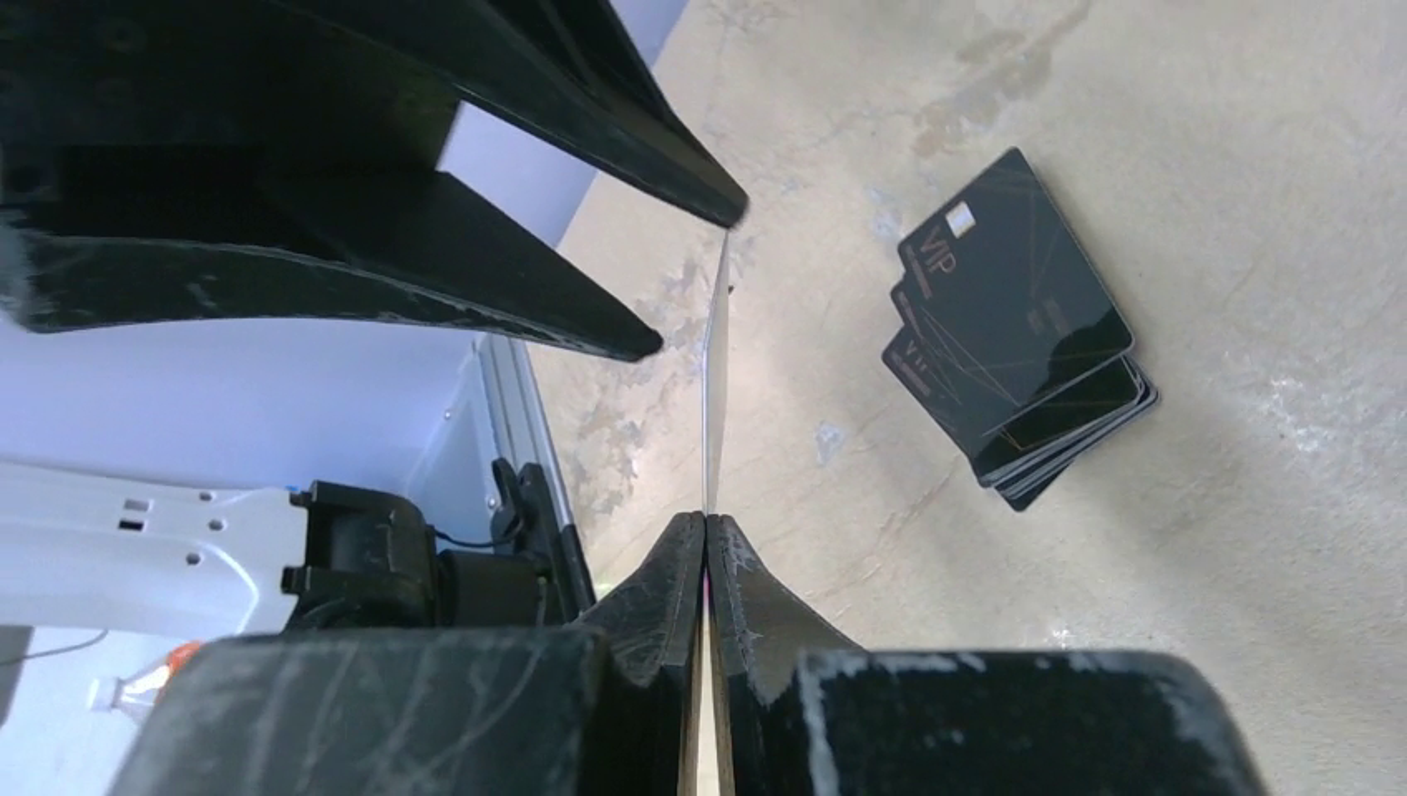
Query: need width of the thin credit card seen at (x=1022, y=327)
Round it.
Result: The thin credit card seen at (x=1022, y=327): about 6 centimeters.
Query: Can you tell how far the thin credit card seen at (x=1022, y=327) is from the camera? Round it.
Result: It's about 22 centimeters away.
